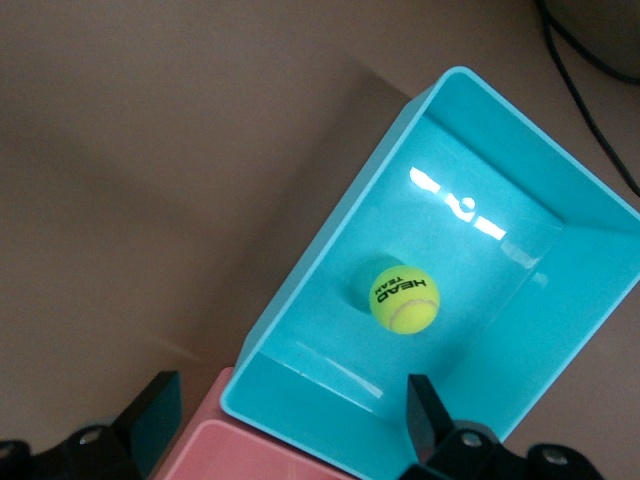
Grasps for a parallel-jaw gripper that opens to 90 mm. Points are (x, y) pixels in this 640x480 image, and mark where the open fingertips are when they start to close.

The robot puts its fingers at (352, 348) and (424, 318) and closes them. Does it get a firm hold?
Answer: No

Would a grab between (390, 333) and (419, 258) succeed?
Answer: Yes

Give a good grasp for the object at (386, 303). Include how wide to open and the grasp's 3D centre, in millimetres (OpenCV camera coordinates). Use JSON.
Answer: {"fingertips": [[367, 323], [435, 266]], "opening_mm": 85, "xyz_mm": [76, 52, 373]}

